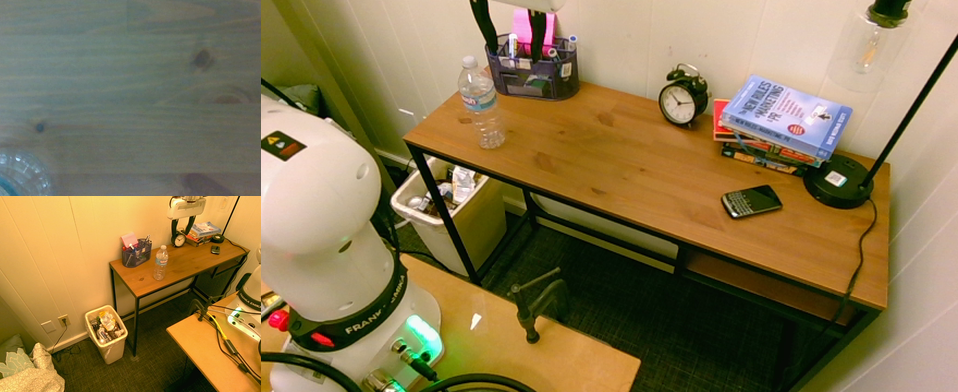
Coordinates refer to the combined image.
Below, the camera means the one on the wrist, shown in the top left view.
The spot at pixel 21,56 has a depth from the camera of 36.2 centimeters.
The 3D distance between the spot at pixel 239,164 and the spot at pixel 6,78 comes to 15.7 centimeters.
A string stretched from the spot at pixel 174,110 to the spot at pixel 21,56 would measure 10.4 centimeters.
